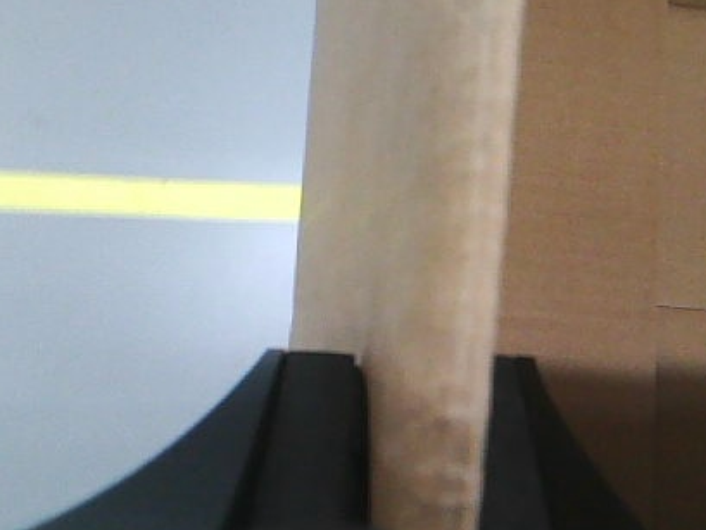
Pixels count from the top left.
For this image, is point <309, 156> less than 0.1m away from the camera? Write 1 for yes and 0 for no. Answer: 0
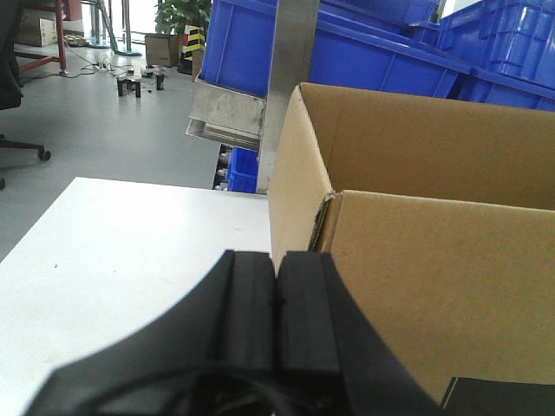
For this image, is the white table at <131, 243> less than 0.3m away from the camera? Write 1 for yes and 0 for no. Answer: 0
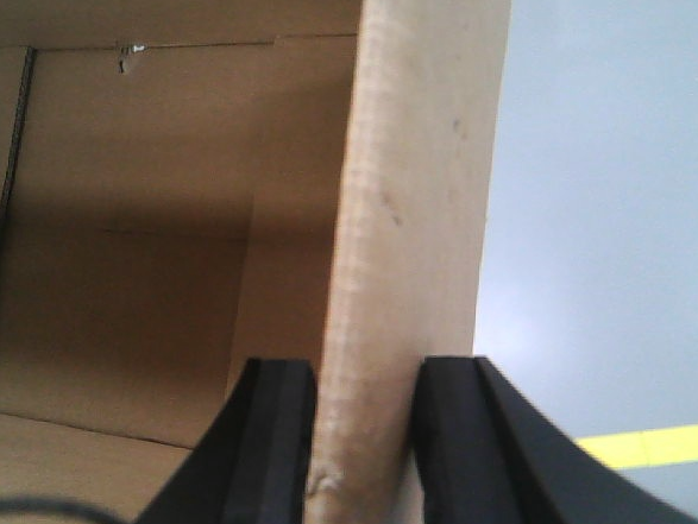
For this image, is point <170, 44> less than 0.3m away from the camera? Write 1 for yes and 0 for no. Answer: 0
